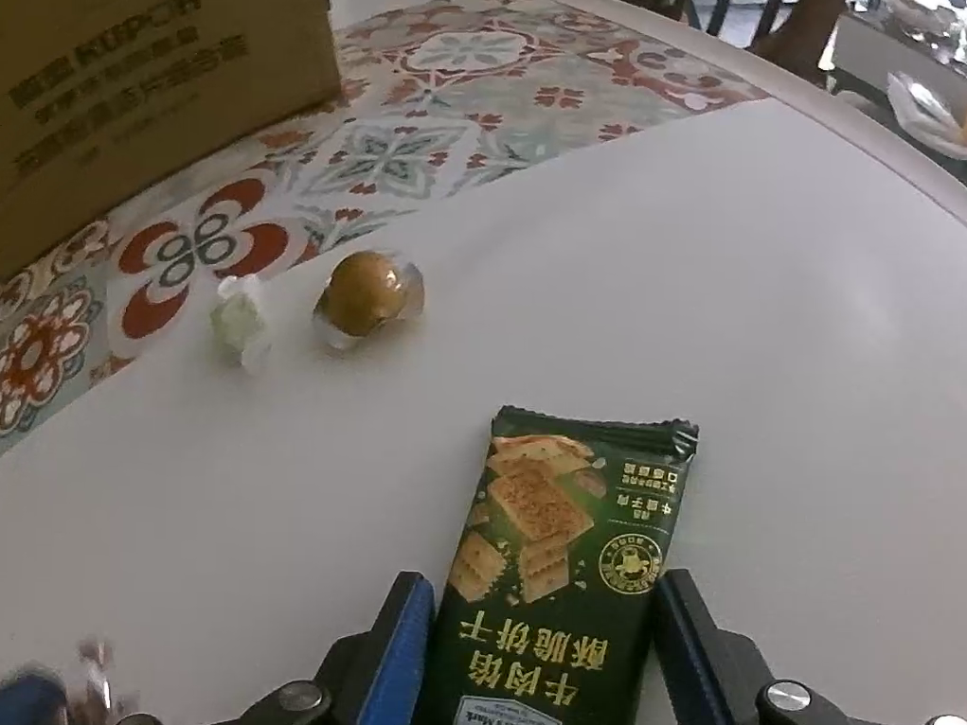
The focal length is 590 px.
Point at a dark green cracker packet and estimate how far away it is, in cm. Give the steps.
Location: (553, 590)
Edges: (449, 572), (647, 619)
Size in pixels = √((647 - 449)² + (619 - 572)²) = 204 px
True size ≈ 4.2 cm
Distance from the camera = focal length × true size / size in pixels = 590 × 4.2 / 204 = 12.1 cm
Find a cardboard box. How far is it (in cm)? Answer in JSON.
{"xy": [108, 52], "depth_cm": 16.8}
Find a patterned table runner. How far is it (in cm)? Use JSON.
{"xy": [60, 327], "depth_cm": 18.4}
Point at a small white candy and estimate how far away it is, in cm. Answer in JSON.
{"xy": [240, 329], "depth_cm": 16.2}
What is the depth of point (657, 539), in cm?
12.1
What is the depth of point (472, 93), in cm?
25.9
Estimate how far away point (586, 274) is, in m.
0.181
